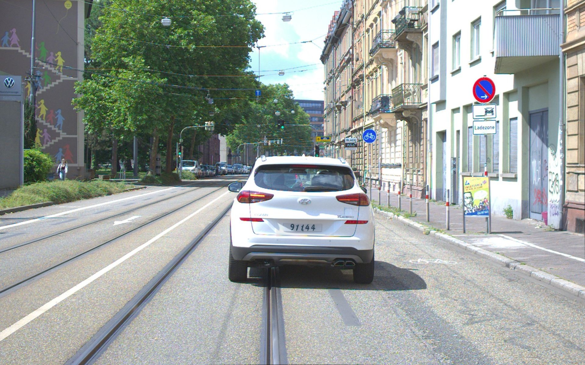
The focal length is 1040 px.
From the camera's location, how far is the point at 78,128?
253ft

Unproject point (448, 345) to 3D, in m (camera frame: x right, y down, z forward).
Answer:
(1.35, 1.42, 8.95)

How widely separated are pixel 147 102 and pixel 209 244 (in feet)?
168

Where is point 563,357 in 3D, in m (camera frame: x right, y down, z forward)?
(2.22, 1.45, 8.51)

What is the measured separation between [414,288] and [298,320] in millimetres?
3455

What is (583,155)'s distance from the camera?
23.0 m

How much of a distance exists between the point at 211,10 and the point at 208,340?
65.8m

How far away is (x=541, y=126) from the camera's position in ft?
90.1

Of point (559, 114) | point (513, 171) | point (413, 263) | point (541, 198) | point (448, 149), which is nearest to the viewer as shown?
point (413, 263)

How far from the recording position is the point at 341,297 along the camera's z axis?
12.2m

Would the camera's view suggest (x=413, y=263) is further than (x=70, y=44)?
No

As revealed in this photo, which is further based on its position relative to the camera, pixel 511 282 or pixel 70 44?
pixel 70 44

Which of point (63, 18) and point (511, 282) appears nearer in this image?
point (511, 282)

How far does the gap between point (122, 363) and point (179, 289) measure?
4.79 m

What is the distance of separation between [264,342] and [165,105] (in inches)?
2428

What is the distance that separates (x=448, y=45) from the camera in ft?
130

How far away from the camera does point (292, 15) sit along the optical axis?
168ft

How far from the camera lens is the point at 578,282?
1371cm

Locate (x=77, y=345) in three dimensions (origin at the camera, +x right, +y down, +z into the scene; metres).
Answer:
(-1.78, 1.38, 8.71)

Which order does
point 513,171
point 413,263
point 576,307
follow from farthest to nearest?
point 513,171 → point 413,263 → point 576,307

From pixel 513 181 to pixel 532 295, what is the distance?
57.2 ft

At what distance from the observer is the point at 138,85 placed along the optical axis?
70387 mm

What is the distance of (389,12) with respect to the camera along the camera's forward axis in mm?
62709
